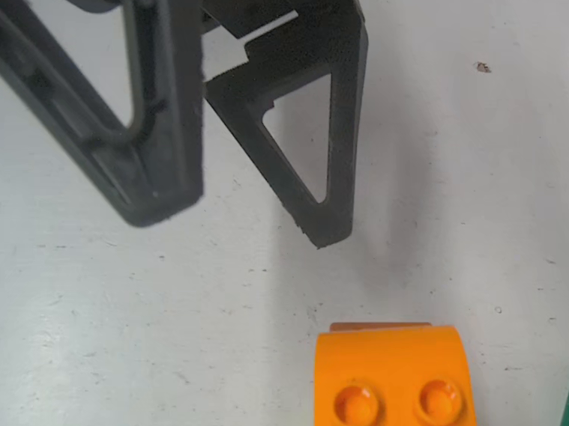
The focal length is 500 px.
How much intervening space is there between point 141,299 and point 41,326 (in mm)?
38

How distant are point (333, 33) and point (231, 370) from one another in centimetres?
13.1

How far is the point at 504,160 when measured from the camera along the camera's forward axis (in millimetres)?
297

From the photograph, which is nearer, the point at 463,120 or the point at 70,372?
the point at 70,372

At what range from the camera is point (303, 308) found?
23.1 centimetres

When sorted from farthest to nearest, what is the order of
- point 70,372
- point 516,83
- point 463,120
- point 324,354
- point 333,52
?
point 516,83, point 463,120, point 70,372, point 333,52, point 324,354

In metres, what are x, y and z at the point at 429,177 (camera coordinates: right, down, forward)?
(0.086, -0.018, 0.283)

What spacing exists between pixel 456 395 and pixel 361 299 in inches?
5.89

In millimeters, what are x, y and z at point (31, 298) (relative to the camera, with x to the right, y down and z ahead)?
(-102, 35, 227)

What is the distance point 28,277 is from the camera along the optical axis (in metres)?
0.23

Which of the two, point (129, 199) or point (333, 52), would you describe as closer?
point (129, 199)

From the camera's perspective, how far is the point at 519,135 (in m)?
0.31

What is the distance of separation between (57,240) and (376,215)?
0.493ft

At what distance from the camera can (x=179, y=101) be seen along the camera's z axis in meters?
0.10

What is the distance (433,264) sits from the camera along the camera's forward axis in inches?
9.83

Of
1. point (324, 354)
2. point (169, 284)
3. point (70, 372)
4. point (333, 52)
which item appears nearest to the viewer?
point (324, 354)

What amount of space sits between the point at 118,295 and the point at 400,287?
12.8 centimetres

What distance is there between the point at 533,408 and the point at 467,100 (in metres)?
0.19

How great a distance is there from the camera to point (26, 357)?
21.2 cm

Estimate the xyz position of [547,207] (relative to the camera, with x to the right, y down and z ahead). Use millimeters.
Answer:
(158, -4, 280)

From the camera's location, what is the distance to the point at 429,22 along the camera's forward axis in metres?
0.36

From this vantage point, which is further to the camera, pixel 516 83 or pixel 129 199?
pixel 516 83

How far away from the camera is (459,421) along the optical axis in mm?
85
